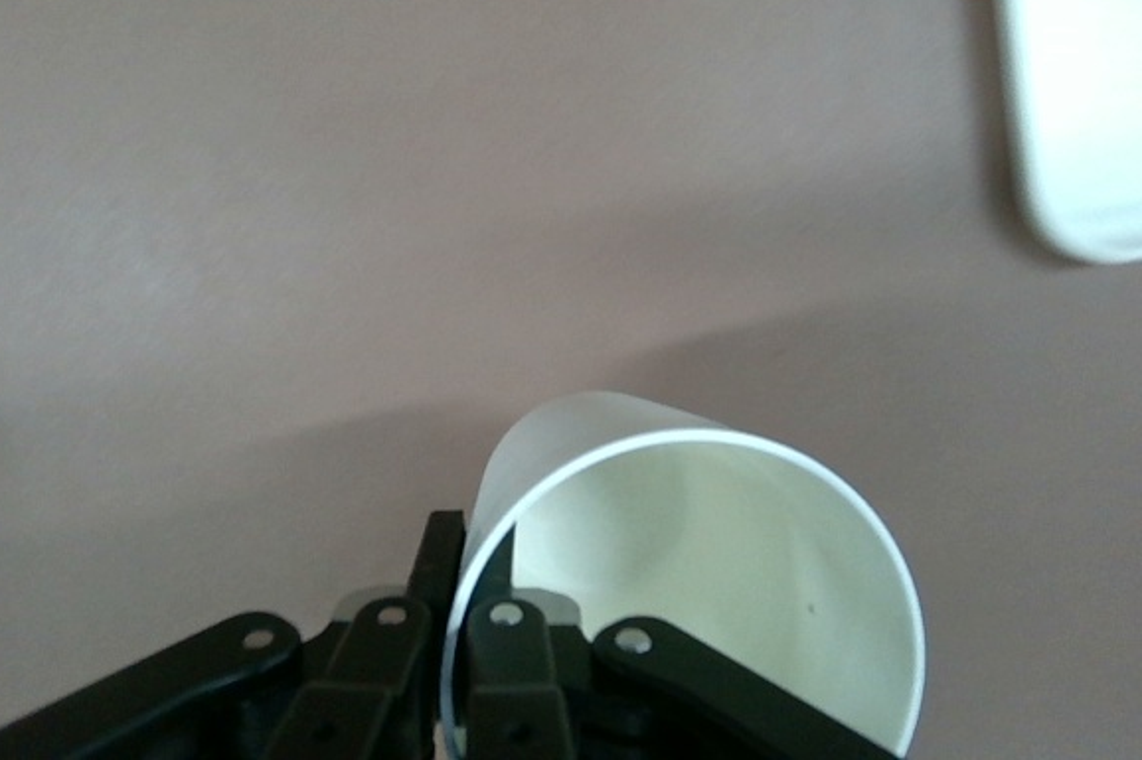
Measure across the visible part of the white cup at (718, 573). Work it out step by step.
Actual size ≈ 7.9 cm
Opposite edges: (460, 575), (907, 573)
Size in the image = √((907 − 460)² + (575 − 573)²) = 447 px
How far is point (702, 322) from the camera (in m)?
0.282
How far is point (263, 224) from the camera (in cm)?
27.3
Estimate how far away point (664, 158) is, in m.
0.277
